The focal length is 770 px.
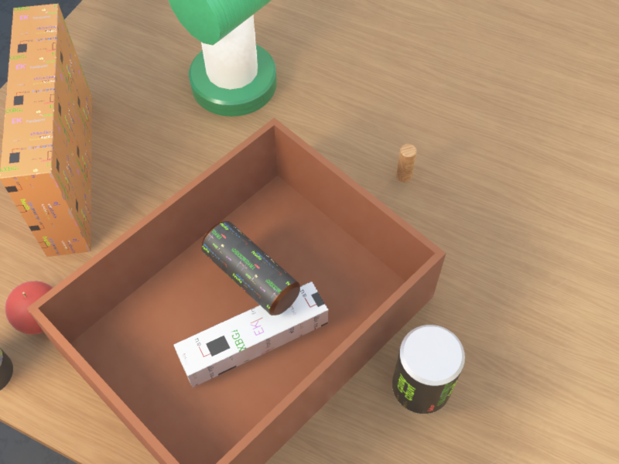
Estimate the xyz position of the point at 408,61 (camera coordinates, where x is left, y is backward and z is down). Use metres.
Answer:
(-0.160, -1.260, -0.278)

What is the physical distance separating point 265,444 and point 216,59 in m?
0.565

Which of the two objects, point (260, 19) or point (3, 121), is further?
point (260, 19)

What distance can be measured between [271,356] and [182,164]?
33.6cm

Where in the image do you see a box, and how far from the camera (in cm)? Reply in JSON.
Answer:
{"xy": [249, 336], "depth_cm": 96.2}

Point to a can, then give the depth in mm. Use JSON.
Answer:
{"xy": [427, 369], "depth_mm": 872}

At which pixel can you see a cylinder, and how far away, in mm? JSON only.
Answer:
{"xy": [406, 162], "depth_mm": 1094}

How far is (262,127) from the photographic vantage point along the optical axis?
3.406ft

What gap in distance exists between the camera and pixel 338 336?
100.8cm

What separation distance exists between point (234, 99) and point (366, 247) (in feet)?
1.020

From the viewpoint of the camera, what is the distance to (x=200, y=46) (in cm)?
127.9

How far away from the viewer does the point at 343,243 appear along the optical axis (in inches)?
42.52

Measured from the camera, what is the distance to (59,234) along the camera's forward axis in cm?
103.1

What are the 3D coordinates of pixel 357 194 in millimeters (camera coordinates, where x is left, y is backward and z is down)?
(-62, -990, -48)

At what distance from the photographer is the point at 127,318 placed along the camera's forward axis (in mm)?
1023

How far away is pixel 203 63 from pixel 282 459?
24.47 inches

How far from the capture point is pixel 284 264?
1064 millimetres

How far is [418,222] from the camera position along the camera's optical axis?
1101mm

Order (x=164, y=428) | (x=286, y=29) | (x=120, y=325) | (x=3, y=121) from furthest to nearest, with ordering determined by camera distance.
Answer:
1. (x=286, y=29)
2. (x=3, y=121)
3. (x=120, y=325)
4. (x=164, y=428)

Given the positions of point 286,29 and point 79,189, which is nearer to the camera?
point 79,189
